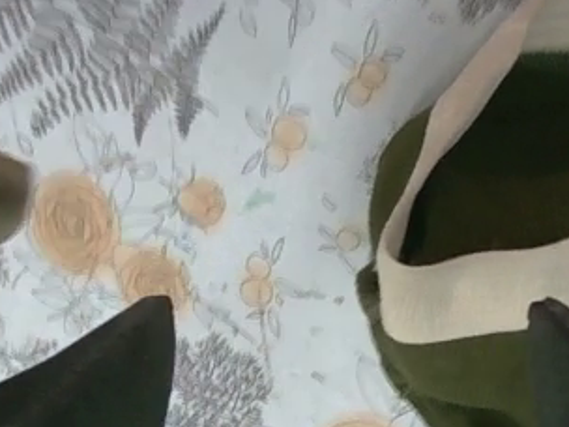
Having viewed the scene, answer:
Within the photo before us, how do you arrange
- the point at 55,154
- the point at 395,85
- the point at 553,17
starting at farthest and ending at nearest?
the point at 55,154 → the point at 395,85 → the point at 553,17

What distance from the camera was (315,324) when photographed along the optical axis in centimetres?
30.0

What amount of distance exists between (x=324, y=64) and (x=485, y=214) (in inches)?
3.16

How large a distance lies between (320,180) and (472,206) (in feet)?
0.21

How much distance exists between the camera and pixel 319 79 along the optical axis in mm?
282

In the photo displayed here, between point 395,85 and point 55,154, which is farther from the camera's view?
point 55,154

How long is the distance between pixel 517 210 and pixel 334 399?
0.11 m

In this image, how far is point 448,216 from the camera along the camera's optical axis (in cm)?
24.3

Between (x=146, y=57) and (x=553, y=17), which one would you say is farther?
(x=146, y=57)

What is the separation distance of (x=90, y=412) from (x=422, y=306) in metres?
0.12

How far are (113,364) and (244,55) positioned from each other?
19.5cm

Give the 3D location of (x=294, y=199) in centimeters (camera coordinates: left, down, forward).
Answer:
(-0.4, -0.5, 29.4)

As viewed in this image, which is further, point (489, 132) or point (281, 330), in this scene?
point (281, 330)

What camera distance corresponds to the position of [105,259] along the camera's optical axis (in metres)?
0.33

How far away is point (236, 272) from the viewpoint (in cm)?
30.7

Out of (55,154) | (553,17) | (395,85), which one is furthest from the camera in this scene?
(55,154)

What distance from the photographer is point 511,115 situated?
0.25 m

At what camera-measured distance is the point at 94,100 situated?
0.31 meters

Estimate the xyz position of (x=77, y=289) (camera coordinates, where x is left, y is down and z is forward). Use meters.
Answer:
(0.082, 0.030, 0.333)

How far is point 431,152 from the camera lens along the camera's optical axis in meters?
0.23

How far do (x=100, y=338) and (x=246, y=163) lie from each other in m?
0.18

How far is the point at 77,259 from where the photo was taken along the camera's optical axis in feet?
1.08

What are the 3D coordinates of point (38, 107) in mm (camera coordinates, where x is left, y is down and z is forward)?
(94, -41, 324)
